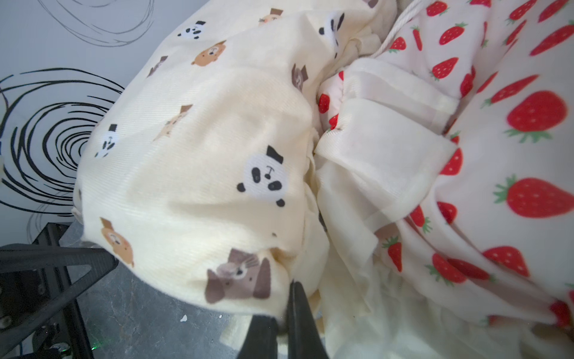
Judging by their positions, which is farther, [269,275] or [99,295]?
[99,295]

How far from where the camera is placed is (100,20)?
1.301 ft

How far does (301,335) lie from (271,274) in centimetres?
2.3

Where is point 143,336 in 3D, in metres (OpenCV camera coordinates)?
(-0.187, 0.199, 0.273)

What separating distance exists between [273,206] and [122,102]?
18.1cm

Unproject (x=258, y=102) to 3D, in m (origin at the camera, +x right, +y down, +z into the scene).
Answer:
(-0.016, -0.050, 0.141)

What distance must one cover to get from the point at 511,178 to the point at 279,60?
0.152 m

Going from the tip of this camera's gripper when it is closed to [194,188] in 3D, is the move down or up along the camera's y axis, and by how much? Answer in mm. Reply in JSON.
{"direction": "up", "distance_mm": 46}

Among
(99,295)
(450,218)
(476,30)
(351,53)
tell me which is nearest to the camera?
(450,218)

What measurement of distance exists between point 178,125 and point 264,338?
12.0cm

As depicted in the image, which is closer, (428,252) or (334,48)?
(428,252)

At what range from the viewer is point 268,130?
13.5 cm

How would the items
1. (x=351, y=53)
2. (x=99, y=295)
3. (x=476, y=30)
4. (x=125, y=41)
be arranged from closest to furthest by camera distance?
(x=476, y=30) < (x=351, y=53) < (x=99, y=295) < (x=125, y=41)

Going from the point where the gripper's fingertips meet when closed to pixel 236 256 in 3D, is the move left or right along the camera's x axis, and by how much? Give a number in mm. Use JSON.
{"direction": "left", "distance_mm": 20}

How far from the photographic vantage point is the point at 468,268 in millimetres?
109

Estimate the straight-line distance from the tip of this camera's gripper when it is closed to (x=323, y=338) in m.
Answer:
0.074

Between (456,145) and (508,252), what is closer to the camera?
(508,252)

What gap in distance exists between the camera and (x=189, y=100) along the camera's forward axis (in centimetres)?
14.7

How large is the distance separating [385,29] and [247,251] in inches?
10.15

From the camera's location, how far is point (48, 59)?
369 mm

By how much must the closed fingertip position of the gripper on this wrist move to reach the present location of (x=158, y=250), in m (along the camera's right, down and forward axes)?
(-0.064, -0.017, 0.008)

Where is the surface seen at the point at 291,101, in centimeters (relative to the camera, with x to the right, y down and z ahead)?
(0.7, -5.2, 14.7)

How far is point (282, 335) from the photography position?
0.244 ft

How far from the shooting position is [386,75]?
17.0cm

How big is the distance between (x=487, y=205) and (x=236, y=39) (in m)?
0.203

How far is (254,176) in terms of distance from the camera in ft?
0.387

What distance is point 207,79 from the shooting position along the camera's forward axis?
14.9 centimetres
